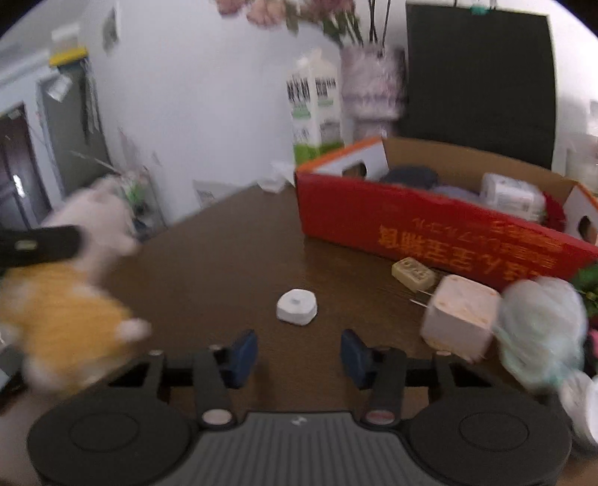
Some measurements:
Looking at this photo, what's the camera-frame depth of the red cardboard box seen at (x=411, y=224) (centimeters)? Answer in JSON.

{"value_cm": 20.5}

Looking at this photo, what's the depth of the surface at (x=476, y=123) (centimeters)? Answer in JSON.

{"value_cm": 32.0}

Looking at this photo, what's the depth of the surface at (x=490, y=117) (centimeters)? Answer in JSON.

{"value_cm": 29.9}

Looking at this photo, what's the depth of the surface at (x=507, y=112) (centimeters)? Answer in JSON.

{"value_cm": 27.5}

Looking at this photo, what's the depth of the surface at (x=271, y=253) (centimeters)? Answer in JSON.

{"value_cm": 27.2}

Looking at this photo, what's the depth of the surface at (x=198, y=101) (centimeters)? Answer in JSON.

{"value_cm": 85.1}

